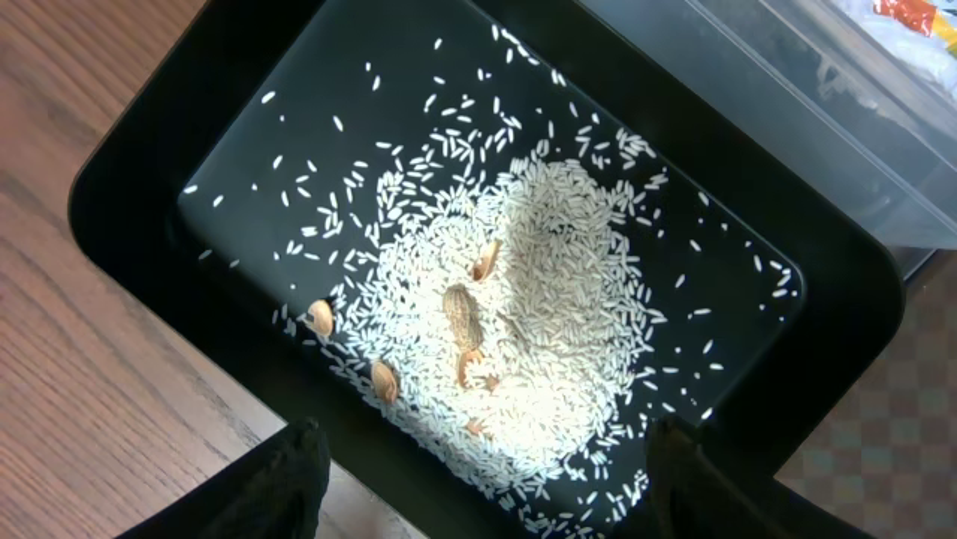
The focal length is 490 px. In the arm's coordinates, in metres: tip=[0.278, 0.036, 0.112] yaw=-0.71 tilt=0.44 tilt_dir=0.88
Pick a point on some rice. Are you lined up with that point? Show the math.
Rice: at (524, 301)
Where the gripper would land: (481, 344)
Gap right in the image ≈ 0.018 m
Gap up in the image ≈ 0.018 m
Image right, in the arm's axes = (cos(yaw), sin(yaw)) = (cos(-0.71), sin(-0.71)) = (0.758, -0.652)
Image up, in the arm's axes = (-sin(yaw), cos(yaw)) = (0.652, 0.758)
Move = gap right × image right + gap up × image up = 0.018 × (0.758, -0.652) + 0.018 × (0.652, 0.758) = (0.025, 0.002) m
New position = tip + move = (0.278, 0.036) + (0.025, 0.002) = (0.303, 0.038) m
Length of the move = √(0.025² + 0.002²) = 0.025 m
Lined up (within 0.02 m)? 0.025 ≥ 0.02, so no
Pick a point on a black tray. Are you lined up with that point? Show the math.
Black tray: at (136, 196)
Where the gripper would land: (481, 344)
Gap right in the image ≈ -0.145 m
Gap up in the image ≈ 0.061 m
Image right, in the arm's axes = (cos(yaw), sin(yaw)) = (cos(-0.71), sin(-0.71)) = (0.758, -0.652)
Image up, in the arm's axes = (-sin(yaw), cos(yaw)) = (0.652, 0.758)
Move = gap right × image right + gap up × image up = -0.145 × (0.758, -0.652) + 0.061 × (0.652, 0.758) = (-0.070, 0.141) m
New position = tip + move = (0.278, 0.036) + (-0.070, 0.141) = (0.208, 0.177) m
Length of the move = √((-0.070)² + 0.141²) = 0.157 m
Lined up (within 0.02 m)? 0.157 ≥ 0.02, so no
